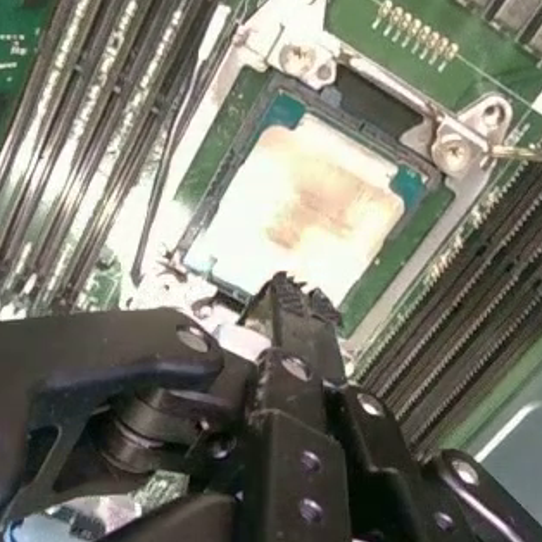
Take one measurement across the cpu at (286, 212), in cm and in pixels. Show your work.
Physical size ≈ 4.3 cm
Edge pixels: (231, 178), (369, 263)
Apparent size = sqrt((369 - 231)^2 + (263 - 178)^2) = 162 px
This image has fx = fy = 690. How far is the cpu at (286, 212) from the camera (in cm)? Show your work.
Depth = focal length * physical size / apparent size = 690 * 4.3 / 162 = 18.3 cm
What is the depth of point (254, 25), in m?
0.161
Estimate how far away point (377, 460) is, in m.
0.108
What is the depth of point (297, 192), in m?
0.174
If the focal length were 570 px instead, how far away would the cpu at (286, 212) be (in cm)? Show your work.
Depth = focal length * physical size / apparent size = 570 * 4.3 / 162 = 15.1 cm
